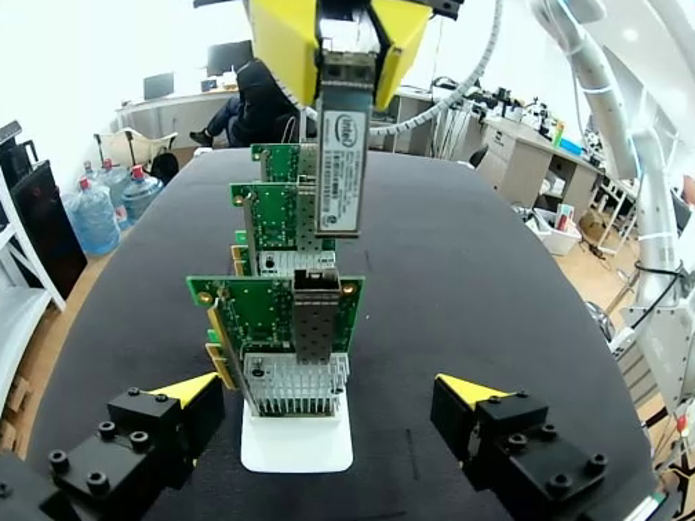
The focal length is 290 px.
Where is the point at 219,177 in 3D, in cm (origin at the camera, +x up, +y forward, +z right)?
(16.1, 49.7, -23.9)

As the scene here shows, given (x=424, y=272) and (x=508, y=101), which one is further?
(x=508, y=101)

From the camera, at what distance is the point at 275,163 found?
0.724 feet

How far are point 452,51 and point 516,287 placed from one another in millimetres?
2969

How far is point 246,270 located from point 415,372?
0.17 metres

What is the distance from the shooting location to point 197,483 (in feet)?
0.45

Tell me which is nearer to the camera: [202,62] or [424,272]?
[424,272]

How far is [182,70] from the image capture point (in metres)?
2.16

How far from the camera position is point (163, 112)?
2370mm

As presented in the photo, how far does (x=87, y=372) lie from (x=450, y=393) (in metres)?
0.30

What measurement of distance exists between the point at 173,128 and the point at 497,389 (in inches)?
135.41

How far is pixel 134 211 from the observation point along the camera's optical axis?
4.088ft

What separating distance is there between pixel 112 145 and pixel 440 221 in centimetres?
214.0

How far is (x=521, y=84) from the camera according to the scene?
7.530 ft

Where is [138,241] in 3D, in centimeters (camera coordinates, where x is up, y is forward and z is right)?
(2.9, 33.1, -29.2)

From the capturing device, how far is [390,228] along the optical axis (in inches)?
16.23

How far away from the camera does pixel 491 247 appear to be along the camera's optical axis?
0.41m

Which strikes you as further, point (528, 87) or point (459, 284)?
point (528, 87)

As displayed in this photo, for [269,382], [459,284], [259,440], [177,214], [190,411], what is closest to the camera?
[190,411]

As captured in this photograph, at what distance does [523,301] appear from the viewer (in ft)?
1.06

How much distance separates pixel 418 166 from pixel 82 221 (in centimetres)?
177.7

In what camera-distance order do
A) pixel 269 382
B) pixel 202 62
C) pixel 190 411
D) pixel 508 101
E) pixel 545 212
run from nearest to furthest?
pixel 190 411
pixel 269 382
pixel 508 101
pixel 545 212
pixel 202 62

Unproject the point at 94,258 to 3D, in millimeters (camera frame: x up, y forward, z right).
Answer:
(33, 1291, -1557)
